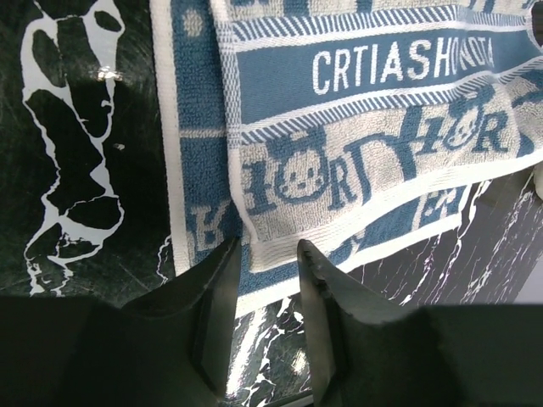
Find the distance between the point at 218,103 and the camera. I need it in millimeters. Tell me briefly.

The point at 218,103 sits 125 mm from the camera.

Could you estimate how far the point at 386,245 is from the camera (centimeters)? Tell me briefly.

Relative to the camera, the point at 386,245 sits at a depth of 23.5 cm.

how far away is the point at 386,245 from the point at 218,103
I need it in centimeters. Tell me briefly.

Between the point at 218,103 and the point at 386,245, the distance is 16.4 cm.

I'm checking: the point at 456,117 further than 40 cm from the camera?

No

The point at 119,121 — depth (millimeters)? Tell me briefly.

Looking through the camera, the point at 119,121 is about 109 mm away.

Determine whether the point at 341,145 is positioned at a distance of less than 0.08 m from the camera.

No

